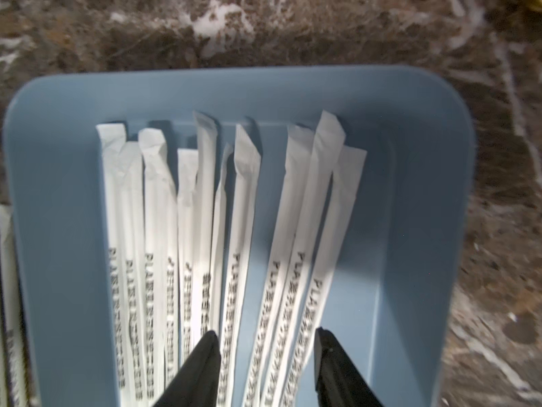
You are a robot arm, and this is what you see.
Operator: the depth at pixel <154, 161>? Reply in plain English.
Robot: From the viewpoint of this photo, pixel <154, 161> is 4.9 inches away.
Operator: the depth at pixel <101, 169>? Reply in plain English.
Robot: From the viewpoint of this photo, pixel <101, 169> is 5.1 inches away.
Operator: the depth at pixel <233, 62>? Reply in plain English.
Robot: From the viewpoint of this photo, pixel <233, 62> is 4.9 inches away.
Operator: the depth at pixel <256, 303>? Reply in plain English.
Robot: From the viewpoint of this photo, pixel <256, 303> is 5.0 inches away.
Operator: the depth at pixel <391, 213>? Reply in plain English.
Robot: From the viewpoint of this photo, pixel <391, 213> is 4.6 inches away.
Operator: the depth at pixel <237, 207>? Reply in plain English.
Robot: From the viewpoint of this photo, pixel <237, 207> is 4.7 inches away.
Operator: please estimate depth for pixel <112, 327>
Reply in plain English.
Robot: Pixel <112, 327> appears at a camera distance of 5.5 inches.
